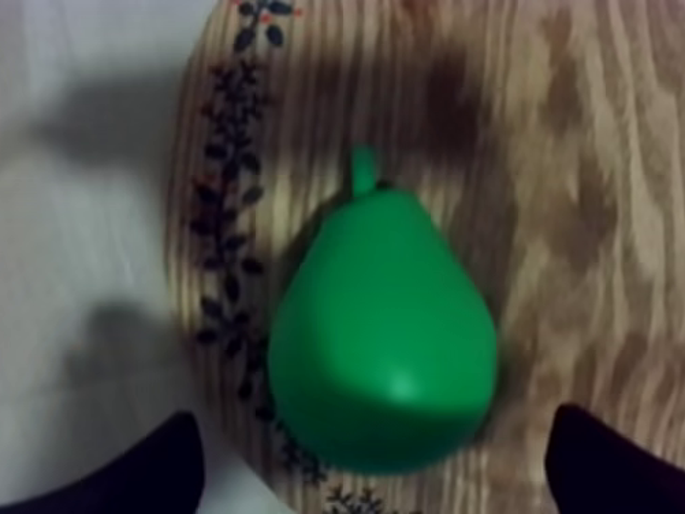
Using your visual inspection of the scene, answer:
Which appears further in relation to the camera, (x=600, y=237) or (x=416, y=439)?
(x=600, y=237)

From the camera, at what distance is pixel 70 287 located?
0.200 meters

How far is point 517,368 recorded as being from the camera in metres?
0.195

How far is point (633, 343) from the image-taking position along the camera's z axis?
190mm

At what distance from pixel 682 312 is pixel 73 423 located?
0.275 m

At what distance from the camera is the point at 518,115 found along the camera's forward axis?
0.572ft

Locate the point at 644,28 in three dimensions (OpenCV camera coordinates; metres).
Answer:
(0.114, -0.088, 0.163)

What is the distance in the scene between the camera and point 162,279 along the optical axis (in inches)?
7.82

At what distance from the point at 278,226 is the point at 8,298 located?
0.434 feet

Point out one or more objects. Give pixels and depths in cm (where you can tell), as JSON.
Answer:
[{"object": "wooden board", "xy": [644, 205], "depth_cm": 17.8}, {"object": "pear", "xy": [384, 342]}]

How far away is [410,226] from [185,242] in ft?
0.275

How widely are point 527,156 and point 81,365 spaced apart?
20.0 centimetres

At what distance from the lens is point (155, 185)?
0.624ft

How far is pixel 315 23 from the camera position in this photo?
17.1 cm

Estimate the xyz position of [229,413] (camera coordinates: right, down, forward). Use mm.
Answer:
(-46, 62, 202)

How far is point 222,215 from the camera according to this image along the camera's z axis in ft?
0.612

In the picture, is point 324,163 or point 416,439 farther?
point 324,163
